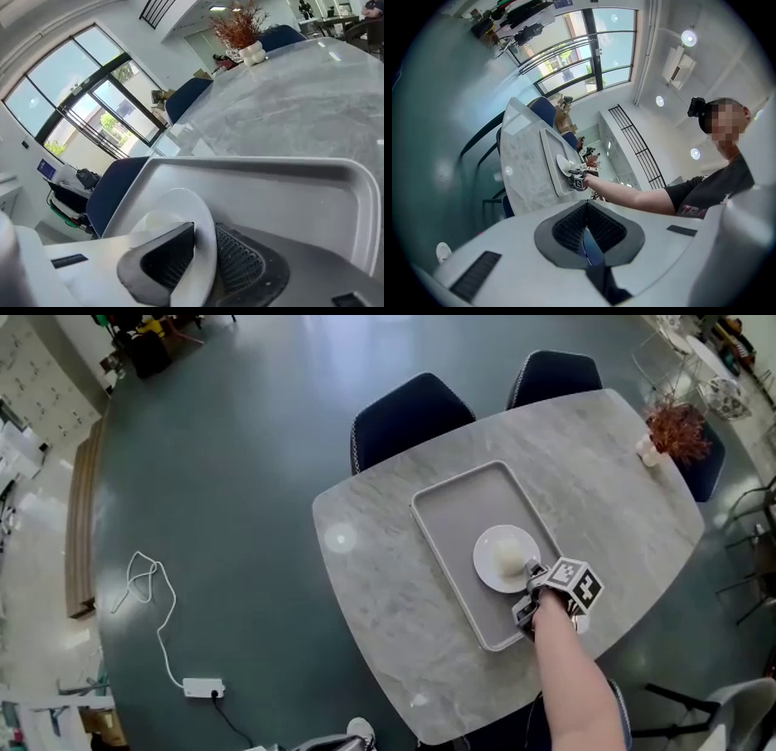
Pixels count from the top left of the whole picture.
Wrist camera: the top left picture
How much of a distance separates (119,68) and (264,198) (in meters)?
4.458

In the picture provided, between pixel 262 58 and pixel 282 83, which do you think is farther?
pixel 262 58

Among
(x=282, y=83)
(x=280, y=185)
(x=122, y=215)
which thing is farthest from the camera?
(x=122, y=215)

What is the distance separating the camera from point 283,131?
129mm

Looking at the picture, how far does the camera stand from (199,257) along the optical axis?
88 millimetres

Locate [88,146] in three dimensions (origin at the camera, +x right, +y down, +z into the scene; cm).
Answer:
(-265.0, -22.7, 266.5)

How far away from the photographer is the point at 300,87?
159mm

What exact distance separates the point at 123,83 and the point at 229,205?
420.7 centimetres

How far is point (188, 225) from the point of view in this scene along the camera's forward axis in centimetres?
9.4

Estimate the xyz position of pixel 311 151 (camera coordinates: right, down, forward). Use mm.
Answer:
(114, -5, 87)

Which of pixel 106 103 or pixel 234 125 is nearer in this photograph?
pixel 234 125

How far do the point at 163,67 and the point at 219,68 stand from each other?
215.4 centimetres

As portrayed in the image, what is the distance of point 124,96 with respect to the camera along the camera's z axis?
10.417 feet

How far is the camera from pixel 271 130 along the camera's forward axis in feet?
0.476

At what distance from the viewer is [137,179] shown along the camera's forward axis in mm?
303

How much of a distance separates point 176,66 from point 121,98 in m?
2.024

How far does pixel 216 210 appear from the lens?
0.114 m
